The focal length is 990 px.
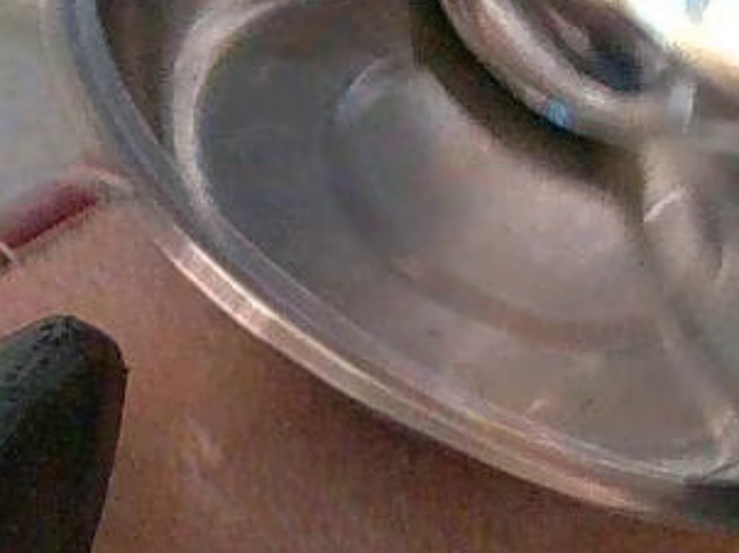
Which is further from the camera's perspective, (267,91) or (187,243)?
(267,91)

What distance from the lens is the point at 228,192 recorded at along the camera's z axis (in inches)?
5.77

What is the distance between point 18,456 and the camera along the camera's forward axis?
7.3cm

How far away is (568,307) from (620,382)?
16 mm

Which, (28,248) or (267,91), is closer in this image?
(28,248)

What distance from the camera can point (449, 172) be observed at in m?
0.170

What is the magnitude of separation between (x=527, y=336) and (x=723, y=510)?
0.176 feet

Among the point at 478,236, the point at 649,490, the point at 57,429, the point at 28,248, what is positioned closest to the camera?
the point at 57,429

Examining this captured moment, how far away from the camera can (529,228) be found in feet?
0.554

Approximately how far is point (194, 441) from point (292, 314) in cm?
2.7

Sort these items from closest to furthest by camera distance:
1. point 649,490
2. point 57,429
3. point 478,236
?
point 57,429, point 649,490, point 478,236

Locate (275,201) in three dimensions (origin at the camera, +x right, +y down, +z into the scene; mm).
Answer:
(-14, -11, 151)

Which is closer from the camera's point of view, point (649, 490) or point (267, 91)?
point (649, 490)

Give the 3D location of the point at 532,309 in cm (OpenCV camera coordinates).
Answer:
(2.6, 0.6, 15.7)

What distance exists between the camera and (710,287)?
0.557ft

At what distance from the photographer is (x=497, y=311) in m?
0.154

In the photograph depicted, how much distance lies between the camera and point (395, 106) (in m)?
0.176

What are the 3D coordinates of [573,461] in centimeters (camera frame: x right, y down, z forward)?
(2.1, 1.9, 10.2)

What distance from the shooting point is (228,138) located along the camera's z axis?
15.5cm

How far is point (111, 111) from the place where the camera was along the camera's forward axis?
0.117 meters

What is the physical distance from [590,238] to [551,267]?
0.012 meters

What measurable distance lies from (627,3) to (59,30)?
0.393 ft

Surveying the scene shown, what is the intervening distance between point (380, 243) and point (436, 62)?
48 millimetres
